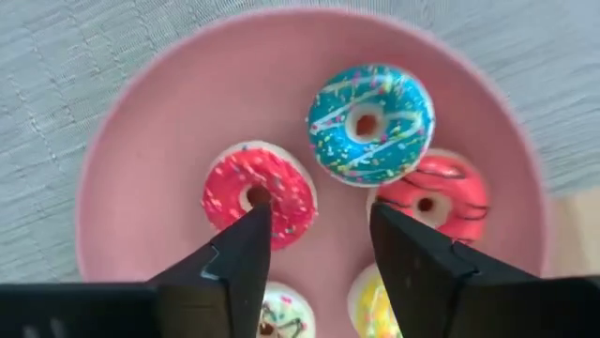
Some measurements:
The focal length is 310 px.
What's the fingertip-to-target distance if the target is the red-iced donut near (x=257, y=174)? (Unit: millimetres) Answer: 36 mm
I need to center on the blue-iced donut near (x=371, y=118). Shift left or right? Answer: Right
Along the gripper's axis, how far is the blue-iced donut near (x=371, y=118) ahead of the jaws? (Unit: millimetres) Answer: 20 mm
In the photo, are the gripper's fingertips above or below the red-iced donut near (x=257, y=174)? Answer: Below
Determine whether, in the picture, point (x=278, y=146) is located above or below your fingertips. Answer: Above
